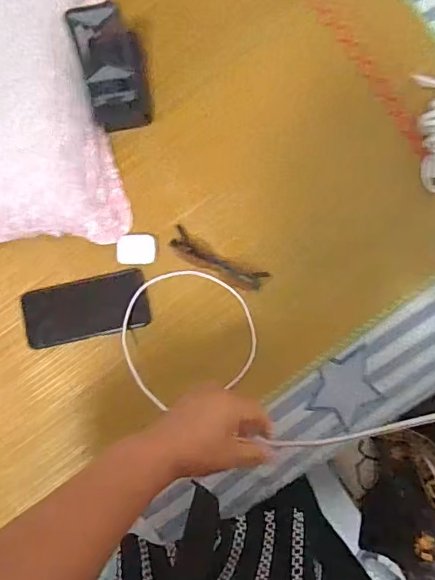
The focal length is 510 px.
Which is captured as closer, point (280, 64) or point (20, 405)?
point (20, 405)

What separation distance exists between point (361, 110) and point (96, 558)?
619 mm

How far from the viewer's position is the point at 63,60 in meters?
0.659

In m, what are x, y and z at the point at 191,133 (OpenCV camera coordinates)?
(-0.036, -0.214, 0.699)

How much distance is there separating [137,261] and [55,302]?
0.119 metres

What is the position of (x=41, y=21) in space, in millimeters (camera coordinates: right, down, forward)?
(-225, -343, 651)

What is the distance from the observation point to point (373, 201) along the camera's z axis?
28.39 inches

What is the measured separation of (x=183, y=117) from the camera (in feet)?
2.295

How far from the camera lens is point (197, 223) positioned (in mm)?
685

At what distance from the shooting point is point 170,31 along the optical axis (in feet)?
2.315

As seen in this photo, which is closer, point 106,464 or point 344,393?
point 106,464

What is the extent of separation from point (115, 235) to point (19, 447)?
29.9cm

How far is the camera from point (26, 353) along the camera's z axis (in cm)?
65.4

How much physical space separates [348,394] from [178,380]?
0.219 metres

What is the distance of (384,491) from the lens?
2.624 ft

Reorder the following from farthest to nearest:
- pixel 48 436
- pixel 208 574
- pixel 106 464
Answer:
1. pixel 48 436
2. pixel 208 574
3. pixel 106 464

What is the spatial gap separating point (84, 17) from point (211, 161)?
0.230 meters

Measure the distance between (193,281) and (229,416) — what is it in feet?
0.839

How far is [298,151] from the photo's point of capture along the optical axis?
0.713m

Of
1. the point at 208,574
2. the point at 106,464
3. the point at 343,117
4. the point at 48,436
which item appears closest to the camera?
the point at 106,464

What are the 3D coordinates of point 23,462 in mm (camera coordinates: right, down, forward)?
(-247, 219, 641)

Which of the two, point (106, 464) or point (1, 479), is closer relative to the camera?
point (106, 464)

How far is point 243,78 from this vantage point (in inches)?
27.92
